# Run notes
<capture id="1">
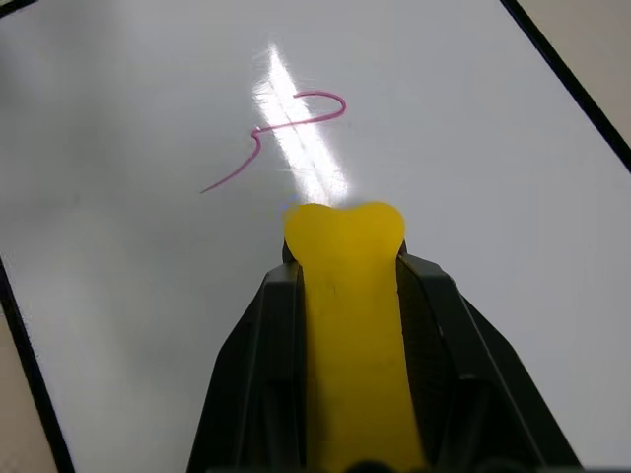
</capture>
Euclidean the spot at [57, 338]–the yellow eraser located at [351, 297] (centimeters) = 9.1
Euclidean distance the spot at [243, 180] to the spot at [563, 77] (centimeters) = 12.1
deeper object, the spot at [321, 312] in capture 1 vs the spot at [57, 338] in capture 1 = spot at [57, 338] in capture 1
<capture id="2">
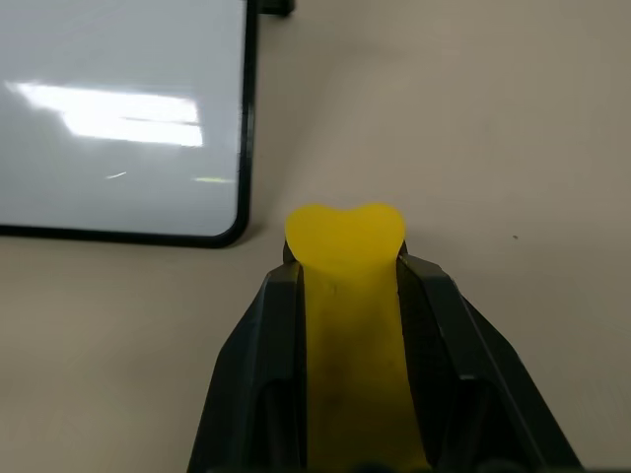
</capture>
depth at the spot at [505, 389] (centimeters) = 6.1
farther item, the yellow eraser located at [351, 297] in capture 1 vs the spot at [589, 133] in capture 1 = spot at [589, 133] in capture 1
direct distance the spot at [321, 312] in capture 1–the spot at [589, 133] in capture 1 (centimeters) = 11.8
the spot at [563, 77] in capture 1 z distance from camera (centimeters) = 13.9
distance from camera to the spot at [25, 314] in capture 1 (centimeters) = 11.7
